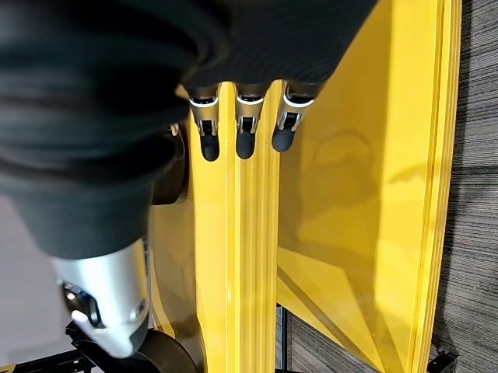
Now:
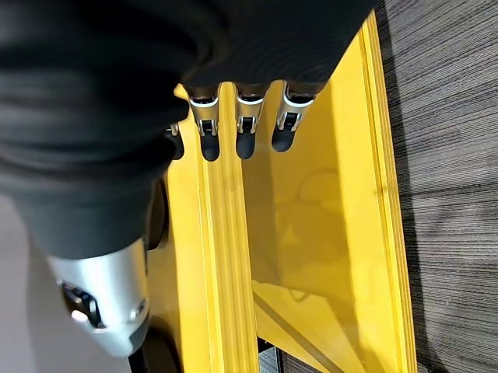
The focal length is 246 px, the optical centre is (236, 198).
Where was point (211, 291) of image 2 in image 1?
[233, 257]
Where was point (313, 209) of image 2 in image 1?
[345, 175]
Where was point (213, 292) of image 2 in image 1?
[235, 259]
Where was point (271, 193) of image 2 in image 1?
[298, 154]
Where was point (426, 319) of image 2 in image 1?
[447, 302]
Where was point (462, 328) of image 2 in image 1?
[484, 315]
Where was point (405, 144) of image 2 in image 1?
[466, 108]
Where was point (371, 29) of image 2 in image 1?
out of view
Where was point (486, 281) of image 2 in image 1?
out of view
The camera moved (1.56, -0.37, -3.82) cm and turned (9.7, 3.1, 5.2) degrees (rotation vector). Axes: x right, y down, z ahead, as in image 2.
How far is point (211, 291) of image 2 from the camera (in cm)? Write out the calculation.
Same point in image 1: (233, 257)
Lens distortion: small
Corrected for the turn = (233, 257) rotated by (-9.7, -3.1, -5.2) degrees = (227, 304)
Shift in x = 227 - 211 = 16 px
Pixels from centre = 227 - 236 = -9 px
Depth = (focal length * move right - pixels from centre * move ahead) / shift = (246 * 1.56 - (-9) * (-3.82)) / 16 = (383.76 - 34.38) / 16 = 349.38 / 16 = 21.8 cm
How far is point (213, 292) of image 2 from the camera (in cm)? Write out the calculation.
Same point in image 1: (235, 259)
Lens distortion: small
Corrected for the turn = (235, 259) rotated by (-9.7, -3.1, -5.2) degrees = (229, 306)
Shift in x = 229 - 213 = 16 px
Pixels from centre = 229 - 236 = -7 px
Depth = (focal length * move right - pixels from centre * move ahead) / shift = (246 * 1.56 - (-7) * (-3.82)) / 16 = (383.76 - 26.74) / 16 = 357.02 / 16 = 22.3 cm
